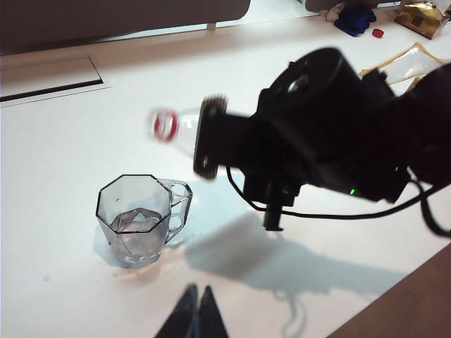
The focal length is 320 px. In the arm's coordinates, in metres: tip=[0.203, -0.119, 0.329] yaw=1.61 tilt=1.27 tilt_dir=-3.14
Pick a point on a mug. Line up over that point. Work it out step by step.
Mug: at (141, 210)
Spot straight below the gripper: below the image
Offset right in the image ≈ -0.080 m
Offset up in the image ≈ 0.218 m
Image right, in the arm's axes = (cos(yaw), sin(yaw)) = (cos(1.61), sin(1.61)) = (-0.039, 0.999)
Image up, in the arm's axes = (-sin(yaw), cos(yaw)) = (-0.999, -0.039)
Move = offset right × image right + offset up × image up = -0.080 × (-0.039, 0.999) + 0.218 × (-0.999, -0.039) = (-0.215, -0.088) m
New position = tip + move = (0.203, -0.119) + (-0.215, -0.088) = (-0.012, -0.207) m
Distance to move = √((-0.215)² + (-0.088)²) = 0.232 m
Lined up to begin with (within 0.02 m)? 0.232 ≥ 0.02, so no
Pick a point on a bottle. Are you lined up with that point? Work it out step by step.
Bottle: at (173, 127)
Spot straight below the gripper: below the image
Offset right in the image ≈ -0.036 m
Offset up in the image ≈ 0.204 m
Image right, in the arm's axes = (cos(yaw), sin(yaw)) = (cos(1.61), sin(1.61)) = (-0.039, 0.999)
Image up, in the arm's axes = (-sin(yaw), cos(yaw)) = (-0.999, -0.039)
Move = offset right × image right + offset up × image up = -0.036 × (-0.039, 0.999) + 0.204 × (-0.999, -0.039) = (-0.202, -0.044) m
New position = tip + move = (0.203, -0.119) + (-0.202, -0.044) = (0.001, -0.163) m
Distance to move = √((-0.202)² + (-0.044)²) = 0.207 m
Lined up (within 0.02 m)? 0.207 ≥ 0.02, so no
